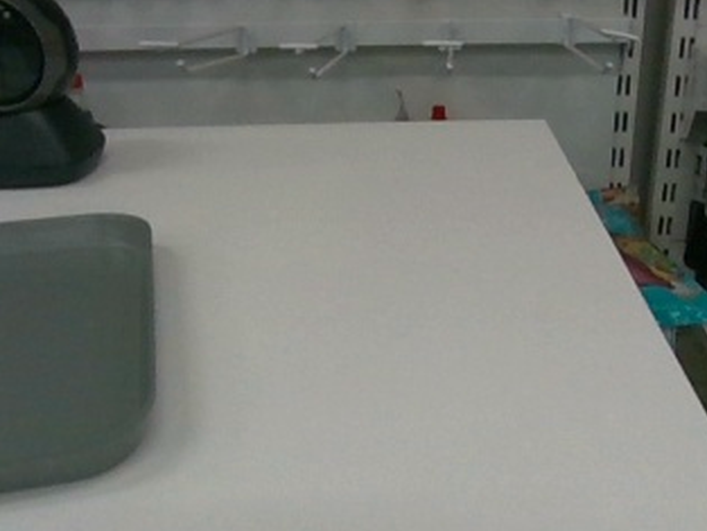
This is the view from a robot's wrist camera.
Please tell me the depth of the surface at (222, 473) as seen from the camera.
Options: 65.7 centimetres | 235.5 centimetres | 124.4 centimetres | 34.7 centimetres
34.7 centimetres
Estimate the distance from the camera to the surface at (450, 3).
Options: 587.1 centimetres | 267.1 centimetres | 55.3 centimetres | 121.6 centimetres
121.6 centimetres
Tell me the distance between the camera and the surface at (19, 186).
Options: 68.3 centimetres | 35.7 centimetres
68.3 centimetres
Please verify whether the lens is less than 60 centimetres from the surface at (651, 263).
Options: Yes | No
No
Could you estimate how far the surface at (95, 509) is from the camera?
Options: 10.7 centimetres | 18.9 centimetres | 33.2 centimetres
33.2 centimetres
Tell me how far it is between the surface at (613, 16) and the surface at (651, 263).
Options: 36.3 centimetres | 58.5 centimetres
36.3 centimetres
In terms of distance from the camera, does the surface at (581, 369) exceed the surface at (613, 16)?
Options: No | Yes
No
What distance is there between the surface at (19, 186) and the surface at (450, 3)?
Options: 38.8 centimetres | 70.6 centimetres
70.6 centimetres
